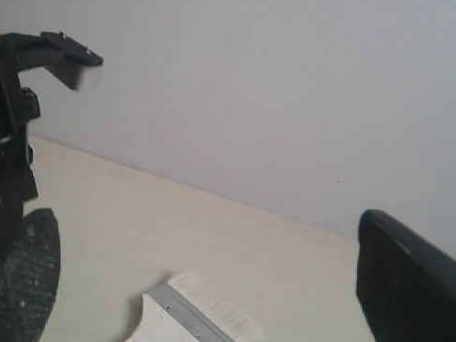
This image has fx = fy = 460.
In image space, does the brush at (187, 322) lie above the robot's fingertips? No.
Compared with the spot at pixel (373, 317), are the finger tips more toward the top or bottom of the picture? The finger tips are nearer the top of the picture than the spot at pixel (373, 317).
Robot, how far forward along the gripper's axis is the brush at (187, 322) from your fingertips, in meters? Projected onto the approach axis, the distance from the fingertips to the brush at (187, 322) comes to 0.251 meters.
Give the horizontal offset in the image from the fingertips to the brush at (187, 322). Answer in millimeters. The sideways correction needed to align the end effector with the brush at (187, 322) is 17 millimeters left.
